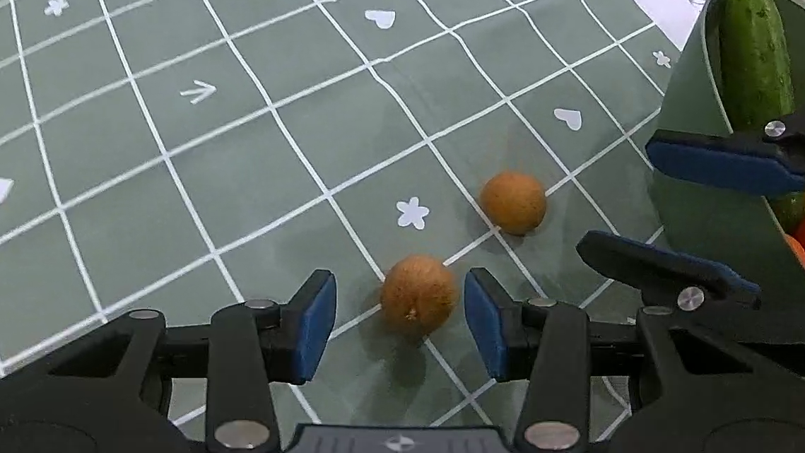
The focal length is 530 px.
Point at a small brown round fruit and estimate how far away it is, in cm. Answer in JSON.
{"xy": [511, 198], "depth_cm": 20.0}
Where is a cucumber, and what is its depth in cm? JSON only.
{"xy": [750, 33], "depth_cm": 19.8}
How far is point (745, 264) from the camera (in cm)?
16.0
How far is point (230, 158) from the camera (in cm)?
20.4
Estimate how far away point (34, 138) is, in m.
0.19
